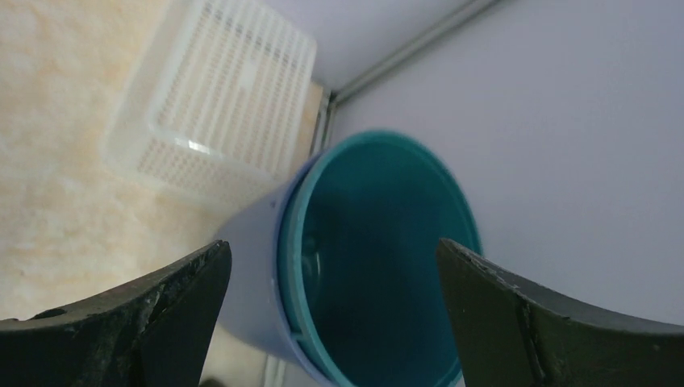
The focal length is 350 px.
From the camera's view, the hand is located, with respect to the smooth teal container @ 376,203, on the left.
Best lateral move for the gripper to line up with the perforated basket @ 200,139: left.
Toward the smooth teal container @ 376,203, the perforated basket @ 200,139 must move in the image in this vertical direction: down.
